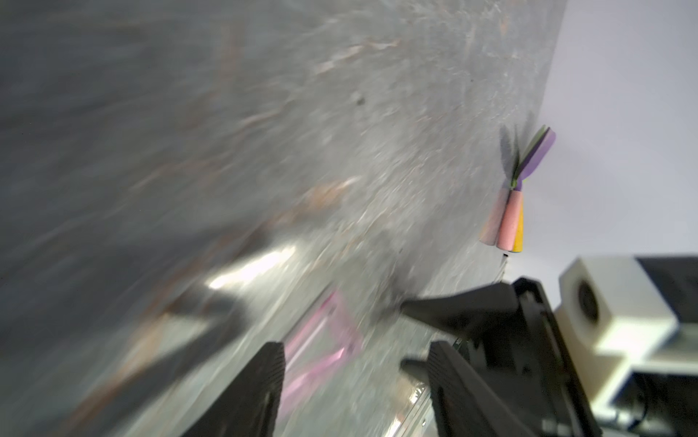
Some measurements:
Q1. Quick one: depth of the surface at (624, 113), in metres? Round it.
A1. 0.41

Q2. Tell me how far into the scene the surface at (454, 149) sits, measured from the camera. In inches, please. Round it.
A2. 8

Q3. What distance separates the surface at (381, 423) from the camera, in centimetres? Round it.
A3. 24

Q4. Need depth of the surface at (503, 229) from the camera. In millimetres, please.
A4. 434

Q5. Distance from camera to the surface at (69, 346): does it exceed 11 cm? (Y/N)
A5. N

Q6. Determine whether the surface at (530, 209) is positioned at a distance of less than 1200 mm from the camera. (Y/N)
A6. Y

